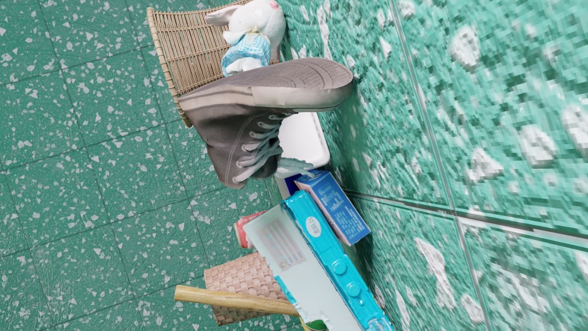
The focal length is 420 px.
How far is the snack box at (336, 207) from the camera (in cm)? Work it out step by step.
Endpoints: (311, 171), (362, 238)
True span ≈ 11.1 cm
Span in pixels = √((362 - 311)² + (238 - 171)²) = 84 px
Depth = focal length · true span / span in pixels = 420 · 11.1 / 84 = 55.5 cm
